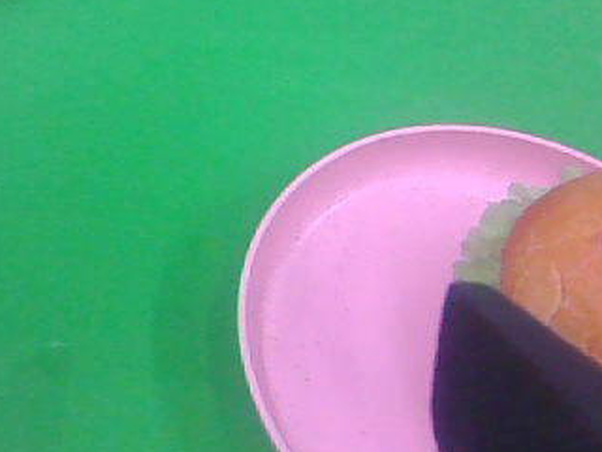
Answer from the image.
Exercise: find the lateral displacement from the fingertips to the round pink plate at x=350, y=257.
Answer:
right by 9 cm
